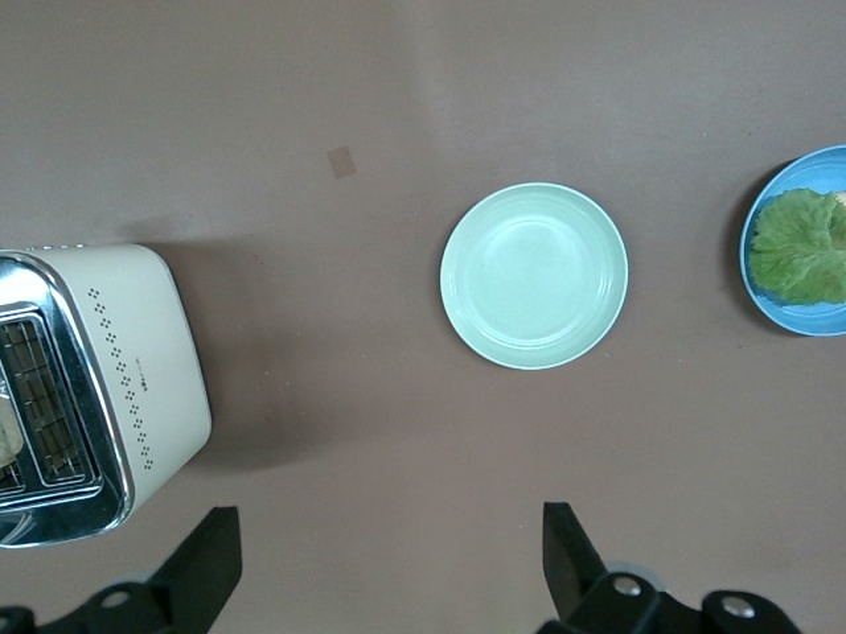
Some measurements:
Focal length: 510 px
closer_to_gripper the toaster or the plate @ (536, 264) ... toaster
